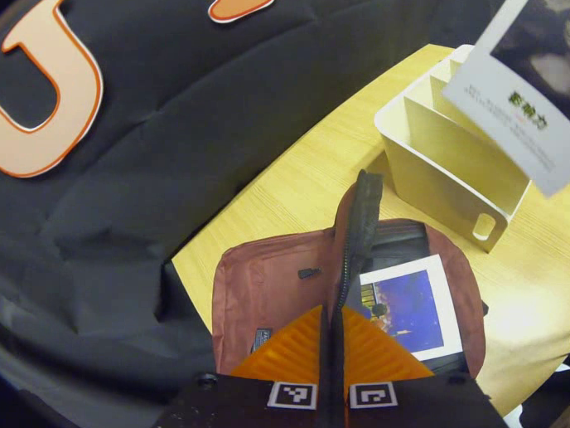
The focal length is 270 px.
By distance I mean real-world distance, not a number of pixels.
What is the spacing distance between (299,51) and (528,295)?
25.20 inches

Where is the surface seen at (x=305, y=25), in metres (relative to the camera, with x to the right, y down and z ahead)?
(0.021, -0.396, 0.375)

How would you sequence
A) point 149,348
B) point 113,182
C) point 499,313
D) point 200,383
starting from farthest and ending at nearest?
point 149,348 > point 113,182 > point 499,313 > point 200,383

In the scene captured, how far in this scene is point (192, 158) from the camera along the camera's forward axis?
1.540 feet

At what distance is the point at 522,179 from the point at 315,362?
14.87 inches

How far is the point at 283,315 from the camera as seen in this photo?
1.102ft

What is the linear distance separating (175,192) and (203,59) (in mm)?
290

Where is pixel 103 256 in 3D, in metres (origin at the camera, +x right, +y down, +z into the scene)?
(-0.379, 0.101, 0.447)

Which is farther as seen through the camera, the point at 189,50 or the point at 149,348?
the point at 149,348

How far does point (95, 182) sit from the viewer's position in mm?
350

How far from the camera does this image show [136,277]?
522 mm

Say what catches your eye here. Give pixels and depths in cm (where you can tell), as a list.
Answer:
- blue cover (412, 307)
- wooden table (557, 274)
- reddish-brown schoolbag (262, 291): 36.8 cm
- white bookshelf (448, 167)

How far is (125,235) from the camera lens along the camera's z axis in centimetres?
47.5

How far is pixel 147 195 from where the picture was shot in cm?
45.3

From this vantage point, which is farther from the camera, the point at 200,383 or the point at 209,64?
the point at 209,64

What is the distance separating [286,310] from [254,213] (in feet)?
1.07

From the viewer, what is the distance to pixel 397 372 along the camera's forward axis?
0.245ft

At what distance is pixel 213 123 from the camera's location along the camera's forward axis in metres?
0.44
